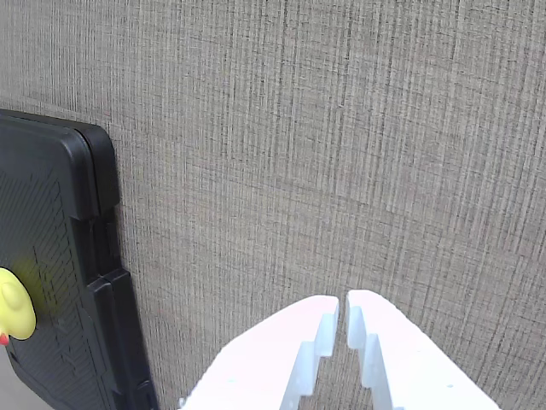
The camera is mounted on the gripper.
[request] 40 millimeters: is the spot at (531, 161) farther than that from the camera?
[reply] Yes.
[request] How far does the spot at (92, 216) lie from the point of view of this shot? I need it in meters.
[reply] 0.149 meters.
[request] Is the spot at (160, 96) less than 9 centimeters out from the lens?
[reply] No.
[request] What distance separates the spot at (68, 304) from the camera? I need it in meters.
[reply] 0.161 meters.
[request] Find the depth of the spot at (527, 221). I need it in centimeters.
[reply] 10.2 centimeters.
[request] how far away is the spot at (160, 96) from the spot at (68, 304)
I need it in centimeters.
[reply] 9.2 centimeters.
